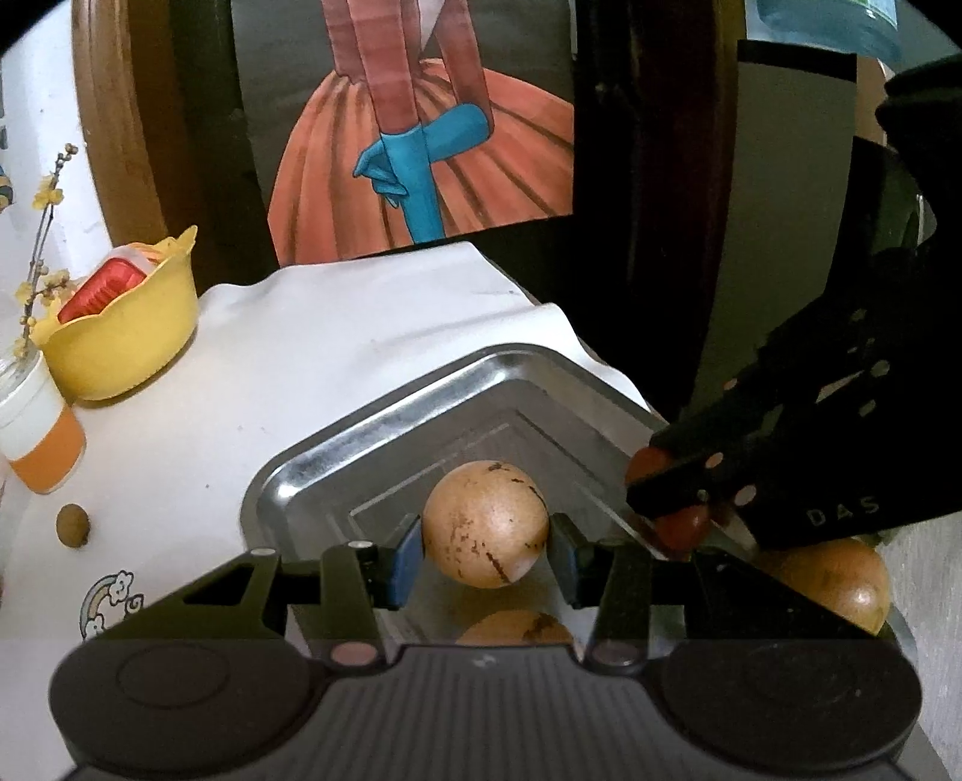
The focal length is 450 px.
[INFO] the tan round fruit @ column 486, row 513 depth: 5.5 inches
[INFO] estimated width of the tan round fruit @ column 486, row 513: 1.7 inches
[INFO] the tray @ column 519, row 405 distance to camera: 10.1 inches
